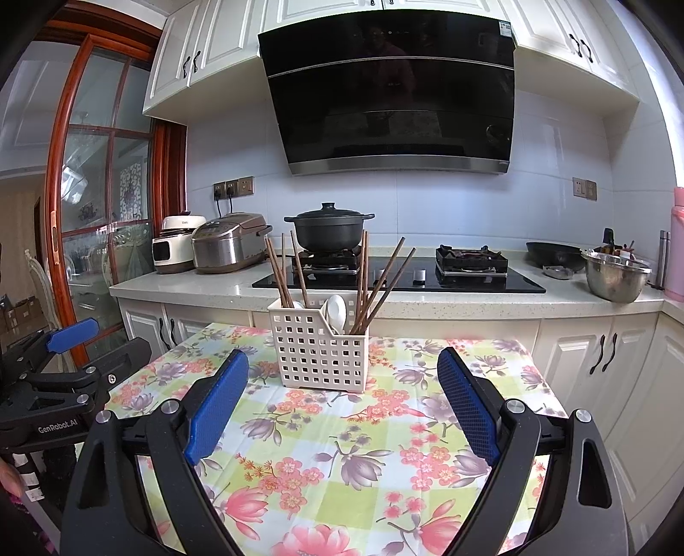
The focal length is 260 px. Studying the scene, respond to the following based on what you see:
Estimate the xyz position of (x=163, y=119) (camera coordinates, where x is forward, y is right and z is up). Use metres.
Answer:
(0.970, -0.979, 0.885)

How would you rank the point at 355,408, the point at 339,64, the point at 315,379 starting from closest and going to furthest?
1. the point at 355,408
2. the point at 315,379
3. the point at 339,64

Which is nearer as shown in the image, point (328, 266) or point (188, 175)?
point (328, 266)

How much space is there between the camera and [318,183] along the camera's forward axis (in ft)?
3.64

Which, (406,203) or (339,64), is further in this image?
(406,203)

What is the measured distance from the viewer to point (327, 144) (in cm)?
91.6

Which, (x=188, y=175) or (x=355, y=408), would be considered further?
(x=188, y=175)

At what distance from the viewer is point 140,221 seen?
3.727 feet

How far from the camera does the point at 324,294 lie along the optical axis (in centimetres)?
44.8

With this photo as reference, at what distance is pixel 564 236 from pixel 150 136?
7.361 ft

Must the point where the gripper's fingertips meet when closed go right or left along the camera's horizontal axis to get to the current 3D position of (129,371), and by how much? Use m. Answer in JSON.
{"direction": "left", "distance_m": 0.127}

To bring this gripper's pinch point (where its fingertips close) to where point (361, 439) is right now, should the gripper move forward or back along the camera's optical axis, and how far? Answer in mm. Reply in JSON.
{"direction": "forward", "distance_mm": 172}

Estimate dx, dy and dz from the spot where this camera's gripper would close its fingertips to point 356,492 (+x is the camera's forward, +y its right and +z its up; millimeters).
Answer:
(90, 13, -191)

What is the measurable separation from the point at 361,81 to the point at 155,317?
1113 millimetres

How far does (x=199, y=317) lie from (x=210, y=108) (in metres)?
1.10

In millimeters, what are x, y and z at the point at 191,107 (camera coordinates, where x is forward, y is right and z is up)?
(955, -776, 890)

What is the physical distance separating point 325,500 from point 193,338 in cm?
55.2

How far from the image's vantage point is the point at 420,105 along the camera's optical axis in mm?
746

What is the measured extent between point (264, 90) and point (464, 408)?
1342 millimetres

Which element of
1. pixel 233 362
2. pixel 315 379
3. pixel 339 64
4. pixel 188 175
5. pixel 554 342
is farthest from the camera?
pixel 188 175

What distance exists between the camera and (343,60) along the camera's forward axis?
663 mm

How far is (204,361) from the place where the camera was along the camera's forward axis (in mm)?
495

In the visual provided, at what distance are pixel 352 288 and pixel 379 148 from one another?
0.59 meters

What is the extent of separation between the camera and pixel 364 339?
1.216 ft

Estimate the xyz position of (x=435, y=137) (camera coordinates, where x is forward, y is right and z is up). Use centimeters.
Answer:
(82.1, 33.6, 53.1)

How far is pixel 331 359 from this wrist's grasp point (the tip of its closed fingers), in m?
0.27

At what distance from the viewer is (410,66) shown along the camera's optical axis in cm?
64.6
